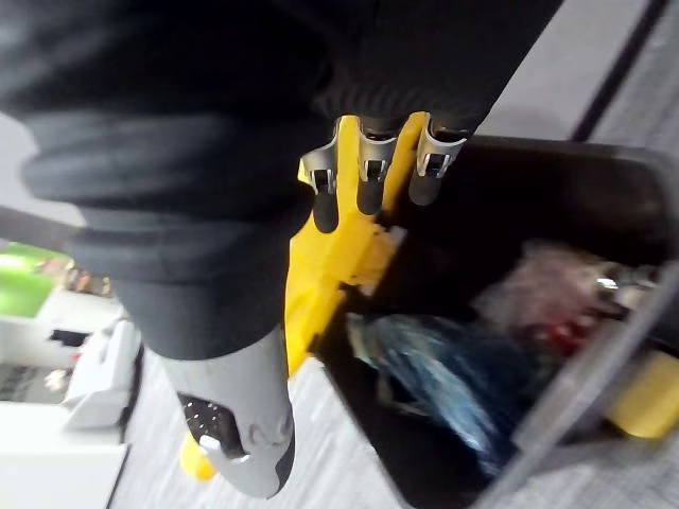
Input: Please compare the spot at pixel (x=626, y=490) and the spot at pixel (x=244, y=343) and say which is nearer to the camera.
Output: Between the spot at pixel (x=626, y=490) and the spot at pixel (x=244, y=343), the one that comes first in depth is the spot at pixel (x=244, y=343).
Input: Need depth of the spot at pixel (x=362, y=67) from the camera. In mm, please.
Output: The range from the camera to the spot at pixel (x=362, y=67) is 61 mm.
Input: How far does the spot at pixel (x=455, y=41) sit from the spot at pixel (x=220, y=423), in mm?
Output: A string stretched from the spot at pixel (x=220, y=423) to the spot at pixel (x=455, y=41) would measure 90 mm.
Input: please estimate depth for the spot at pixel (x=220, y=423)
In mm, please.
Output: The scene depth at the spot at pixel (x=220, y=423) is 63 mm.
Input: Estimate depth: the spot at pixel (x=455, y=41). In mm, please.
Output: The depth of the spot at pixel (x=455, y=41) is 65 mm.
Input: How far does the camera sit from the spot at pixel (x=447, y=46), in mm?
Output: From the viewpoint of this photo, the spot at pixel (x=447, y=46) is 65 mm away.
